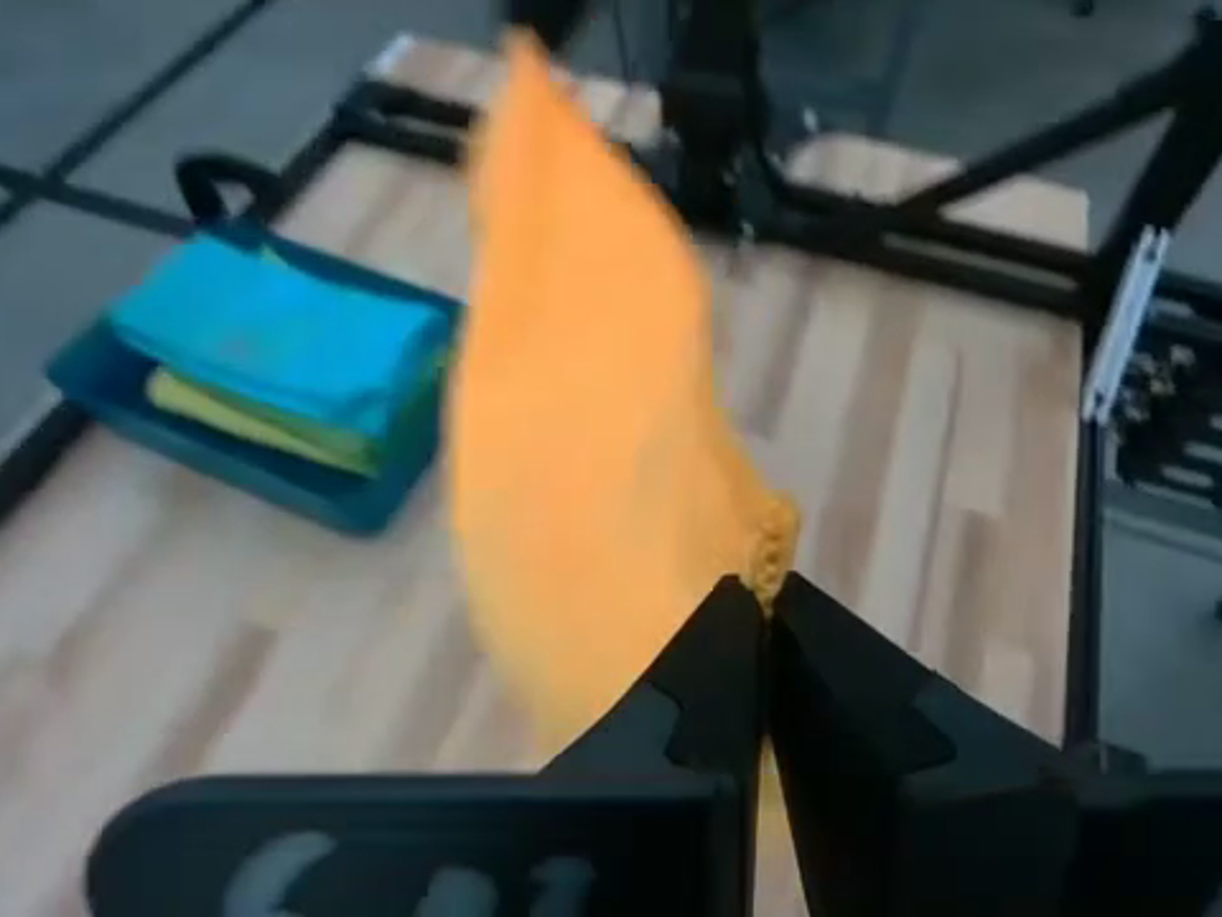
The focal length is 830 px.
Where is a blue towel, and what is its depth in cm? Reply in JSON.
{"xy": [306, 345], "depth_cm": 56.1}
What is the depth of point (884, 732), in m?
0.064
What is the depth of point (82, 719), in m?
0.495
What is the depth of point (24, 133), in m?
2.059
